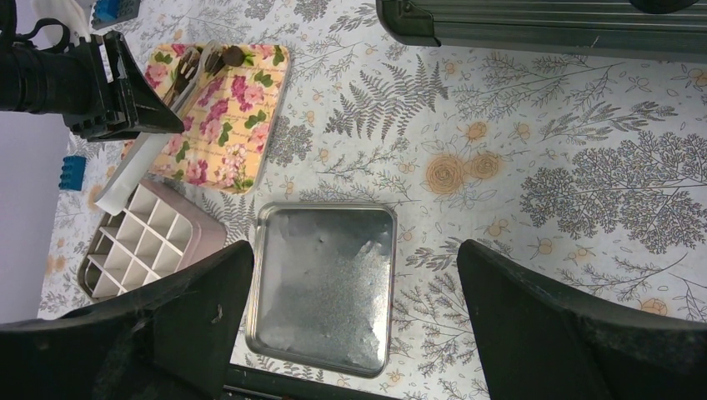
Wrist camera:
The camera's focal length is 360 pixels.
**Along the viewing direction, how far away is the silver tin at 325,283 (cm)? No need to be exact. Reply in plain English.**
Looking through the camera, the silver tin at 325,283 is about 42 cm away.

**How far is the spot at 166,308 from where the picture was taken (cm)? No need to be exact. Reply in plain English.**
From the viewpoint of this photo, the spot at 166,308 is 8 cm away.

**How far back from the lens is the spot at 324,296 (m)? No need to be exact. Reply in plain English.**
Looking through the camera, the spot at 324,296 is about 0.42 m away.

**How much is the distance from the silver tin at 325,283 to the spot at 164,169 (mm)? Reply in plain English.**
In the real scene, the silver tin at 325,283 and the spot at 164,169 are separated by 335 mm, point to point.

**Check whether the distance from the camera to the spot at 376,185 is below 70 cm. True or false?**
true

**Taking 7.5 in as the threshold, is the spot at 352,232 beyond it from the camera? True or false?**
true

